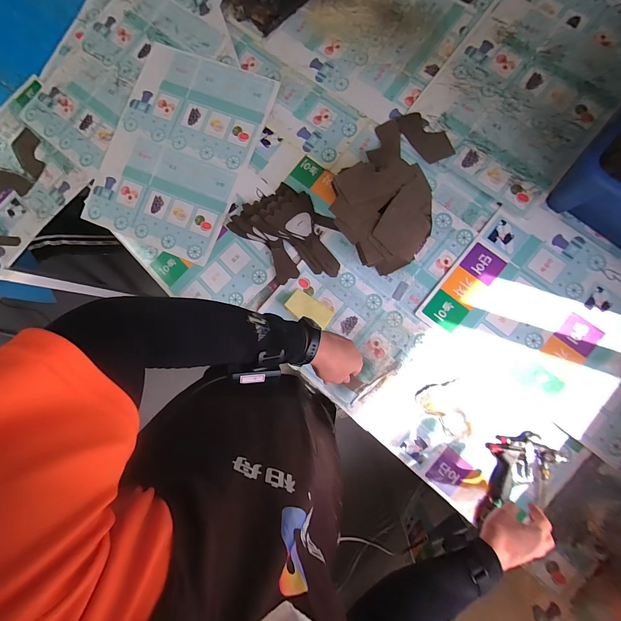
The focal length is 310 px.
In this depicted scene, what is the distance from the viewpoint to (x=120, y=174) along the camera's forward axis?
83.9cm

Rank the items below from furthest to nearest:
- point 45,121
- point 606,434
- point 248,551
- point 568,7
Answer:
1. point 45,121
2. point 568,7
3. point 606,434
4. point 248,551

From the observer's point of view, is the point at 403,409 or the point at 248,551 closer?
the point at 248,551

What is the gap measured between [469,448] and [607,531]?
0.261 metres

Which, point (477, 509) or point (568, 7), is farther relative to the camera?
point (568, 7)

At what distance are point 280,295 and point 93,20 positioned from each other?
992 millimetres

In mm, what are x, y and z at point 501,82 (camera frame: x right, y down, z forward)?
(463, -554, 750)

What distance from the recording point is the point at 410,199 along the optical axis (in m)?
0.633

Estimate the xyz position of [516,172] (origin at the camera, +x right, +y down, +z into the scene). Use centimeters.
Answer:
(47.7, -31.9, 71.4)

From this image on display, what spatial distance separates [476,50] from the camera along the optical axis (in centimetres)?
77.1

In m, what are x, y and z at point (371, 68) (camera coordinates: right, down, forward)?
(0.157, -0.629, 0.802)

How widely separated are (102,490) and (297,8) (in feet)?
3.764

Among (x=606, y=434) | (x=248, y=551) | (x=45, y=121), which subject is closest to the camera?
(x=248, y=551)

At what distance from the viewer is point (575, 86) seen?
737 millimetres

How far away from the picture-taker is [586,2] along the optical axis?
0.762 metres

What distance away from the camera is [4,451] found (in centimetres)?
13.8

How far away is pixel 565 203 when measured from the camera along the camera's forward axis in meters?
0.680

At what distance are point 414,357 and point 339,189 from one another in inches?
16.35

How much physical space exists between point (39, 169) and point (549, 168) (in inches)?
52.31

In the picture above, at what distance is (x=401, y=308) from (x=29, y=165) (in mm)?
1108

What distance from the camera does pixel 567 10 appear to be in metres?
0.760

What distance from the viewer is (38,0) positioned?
0.951 m
